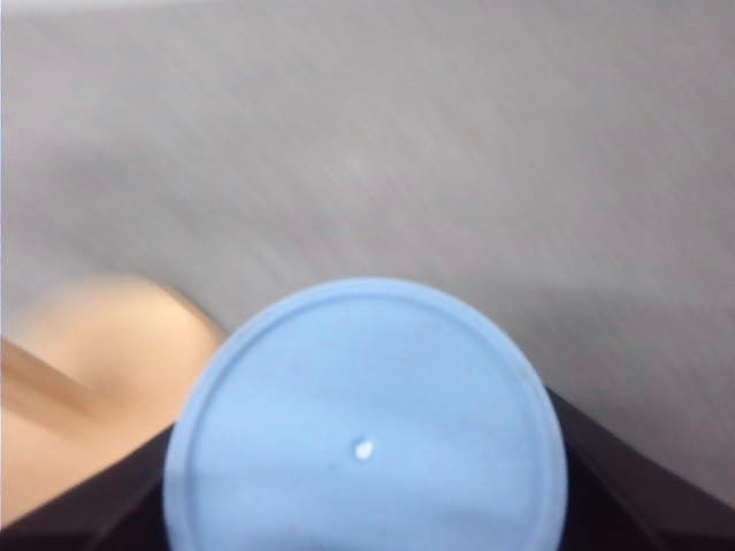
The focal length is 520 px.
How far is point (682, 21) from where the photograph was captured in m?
0.326

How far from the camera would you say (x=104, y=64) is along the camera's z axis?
20.19 inches

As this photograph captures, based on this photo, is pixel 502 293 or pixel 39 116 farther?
pixel 39 116

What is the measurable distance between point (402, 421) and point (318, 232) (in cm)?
24.2

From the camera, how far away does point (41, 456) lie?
0.264 metres

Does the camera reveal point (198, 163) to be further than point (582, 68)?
Yes

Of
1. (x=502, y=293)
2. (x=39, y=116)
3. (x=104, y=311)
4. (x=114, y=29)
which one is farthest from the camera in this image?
(x=114, y=29)

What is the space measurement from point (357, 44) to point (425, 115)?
11.5 centimetres

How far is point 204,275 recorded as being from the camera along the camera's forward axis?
31.9 cm

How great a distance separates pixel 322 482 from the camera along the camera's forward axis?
0.075 meters

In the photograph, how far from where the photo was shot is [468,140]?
0.320 m

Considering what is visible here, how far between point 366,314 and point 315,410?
17 millimetres

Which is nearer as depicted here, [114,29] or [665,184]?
[665,184]

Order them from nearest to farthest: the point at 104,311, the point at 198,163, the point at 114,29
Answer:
the point at 104,311
the point at 198,163
the point at 114,29

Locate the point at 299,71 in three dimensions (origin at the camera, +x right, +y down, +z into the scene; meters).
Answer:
(-0.054, -0.162, 0.417)

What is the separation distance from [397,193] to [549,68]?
0.438 feet

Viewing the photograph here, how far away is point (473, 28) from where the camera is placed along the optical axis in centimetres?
38.4

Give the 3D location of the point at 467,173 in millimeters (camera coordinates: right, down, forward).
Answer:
(59, -60, 305)

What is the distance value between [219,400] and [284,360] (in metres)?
0.012

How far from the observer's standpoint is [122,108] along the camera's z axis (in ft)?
1.501

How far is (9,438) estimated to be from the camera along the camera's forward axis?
0.276 m

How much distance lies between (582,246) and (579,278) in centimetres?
1.9

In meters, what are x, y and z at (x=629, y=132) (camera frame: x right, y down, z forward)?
(0.146, -0.079, 0.288)
